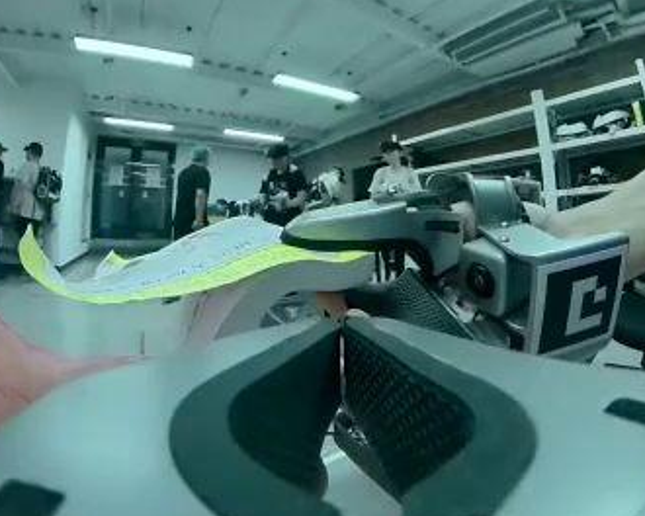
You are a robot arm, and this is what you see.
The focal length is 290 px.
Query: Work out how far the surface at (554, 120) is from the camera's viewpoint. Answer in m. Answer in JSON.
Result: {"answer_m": 2.295}
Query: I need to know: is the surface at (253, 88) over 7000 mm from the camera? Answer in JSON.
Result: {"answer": false}
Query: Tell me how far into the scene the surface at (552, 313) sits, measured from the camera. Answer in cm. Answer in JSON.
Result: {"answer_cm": 11.9}
